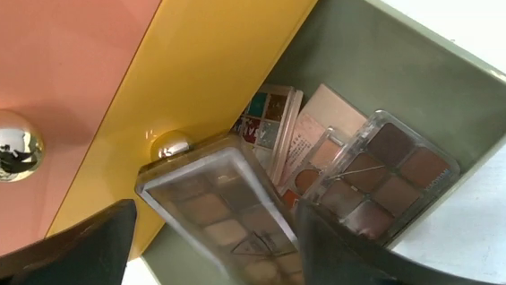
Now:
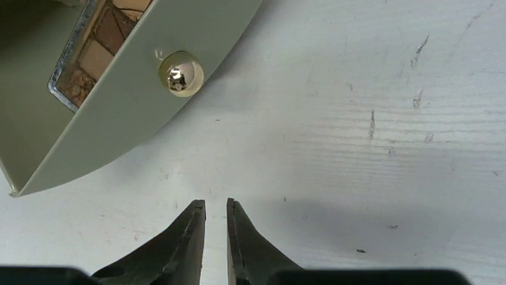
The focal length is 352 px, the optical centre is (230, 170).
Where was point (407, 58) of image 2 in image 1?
out of view
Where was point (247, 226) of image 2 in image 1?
on the gripper
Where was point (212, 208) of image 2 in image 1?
out of view
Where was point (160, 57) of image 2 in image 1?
hidden
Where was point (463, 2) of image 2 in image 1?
out of view
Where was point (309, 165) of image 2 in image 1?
out of view
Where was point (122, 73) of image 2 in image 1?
out of view
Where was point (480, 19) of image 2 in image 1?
out of view
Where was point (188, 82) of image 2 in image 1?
out of view
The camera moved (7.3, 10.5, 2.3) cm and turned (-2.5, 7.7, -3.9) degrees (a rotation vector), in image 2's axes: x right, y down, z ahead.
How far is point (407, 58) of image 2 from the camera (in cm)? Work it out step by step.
Same point in image 1: out of view, so can't triangulate
Depth by eye ≈ 17.9 cm
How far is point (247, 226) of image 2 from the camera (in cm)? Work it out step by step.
Same point in image 1: it moves with the camera, so can't triangulate
Depth by eye ≈ 11.2 cm
